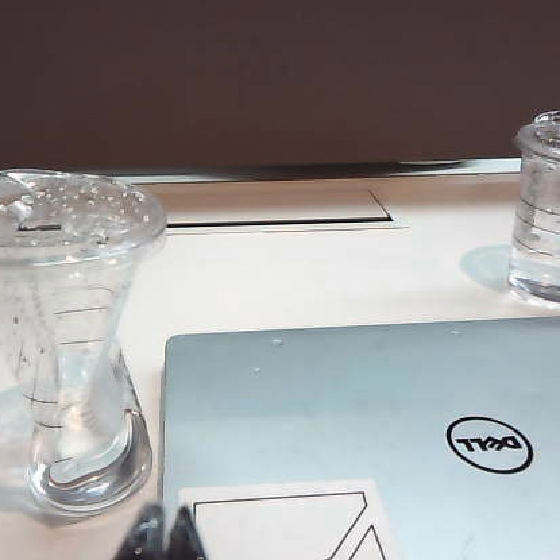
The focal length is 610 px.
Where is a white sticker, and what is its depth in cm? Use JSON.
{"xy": [292, 551], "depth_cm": 25.6}
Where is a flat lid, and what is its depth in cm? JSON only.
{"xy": [49, 215], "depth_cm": 24.2}
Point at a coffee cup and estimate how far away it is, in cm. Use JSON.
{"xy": [49, 342], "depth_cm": 24.2}
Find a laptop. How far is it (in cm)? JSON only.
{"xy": [420, 429], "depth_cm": 32.0}
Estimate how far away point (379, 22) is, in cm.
64.9
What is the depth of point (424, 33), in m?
0.657
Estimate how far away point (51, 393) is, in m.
0.260
